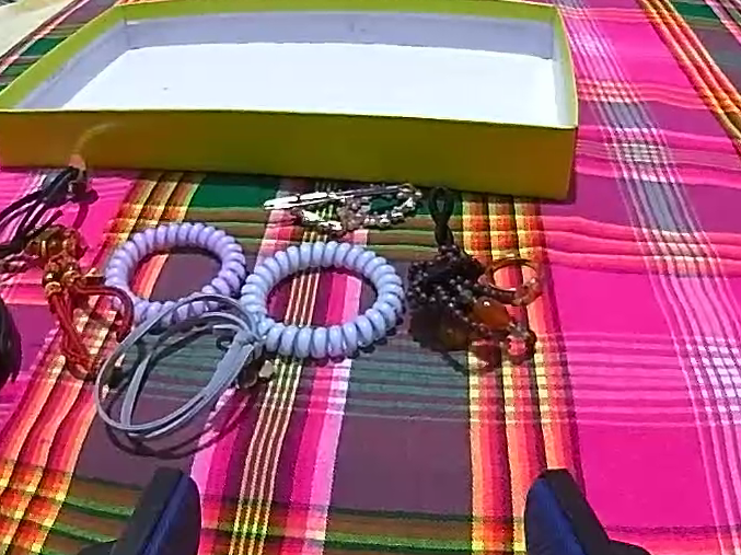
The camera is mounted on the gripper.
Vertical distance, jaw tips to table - 1.5 in.
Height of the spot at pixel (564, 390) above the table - 0.0 in.
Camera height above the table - 6.1 in.
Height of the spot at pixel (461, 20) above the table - 0.8 in.
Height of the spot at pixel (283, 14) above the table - 0.8 in.
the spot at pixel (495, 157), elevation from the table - 0.7 in.
